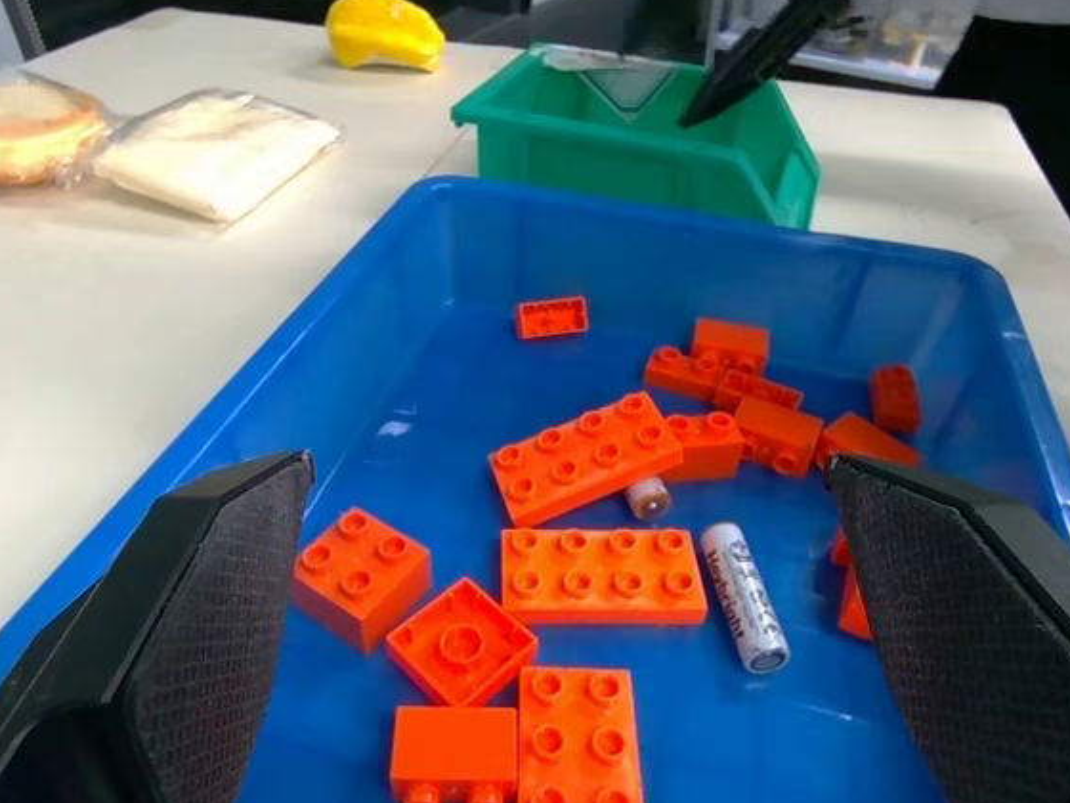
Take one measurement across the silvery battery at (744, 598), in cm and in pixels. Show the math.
True size ≈ 4.7 cm
Endpoints: (717, 524), (771, 671)
Size in pixels = sqrt((771 - 717)^2 + (671 - 524)^2) = 157 px
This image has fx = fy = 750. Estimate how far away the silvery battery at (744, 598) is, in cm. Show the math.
Distance from the camera = focal length * true size / size in pixels = 750 * 4.7 / 157 = 22.5 cm
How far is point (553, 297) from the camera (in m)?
0.339
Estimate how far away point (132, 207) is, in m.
0.434
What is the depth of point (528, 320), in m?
0.330
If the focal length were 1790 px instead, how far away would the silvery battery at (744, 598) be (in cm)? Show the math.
Distance from the camera = focal length * true size / size in pixels = 1790 * 4.7 / 157 = 53.6 cm
